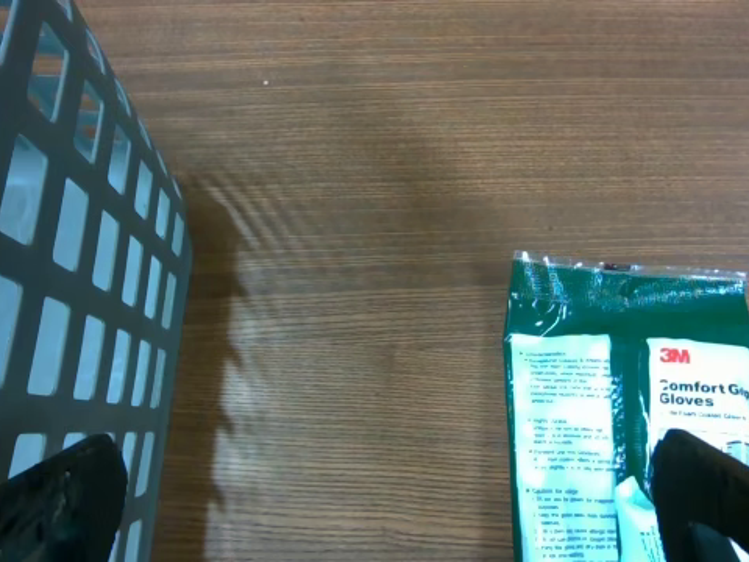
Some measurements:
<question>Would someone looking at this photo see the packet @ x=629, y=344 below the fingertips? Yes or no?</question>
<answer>no</answer>
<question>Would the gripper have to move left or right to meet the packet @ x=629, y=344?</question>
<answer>right</answer>
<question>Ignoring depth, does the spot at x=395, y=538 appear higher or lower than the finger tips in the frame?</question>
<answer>lower</answer>
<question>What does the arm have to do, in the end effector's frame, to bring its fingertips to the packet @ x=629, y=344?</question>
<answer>right 0.128 meters, then down 0.076 meters, then forward 0.157 meters</answer>
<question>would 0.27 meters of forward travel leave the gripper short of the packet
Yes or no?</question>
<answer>no</answer>
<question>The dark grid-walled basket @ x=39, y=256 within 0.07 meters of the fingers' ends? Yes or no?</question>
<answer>no</answer>
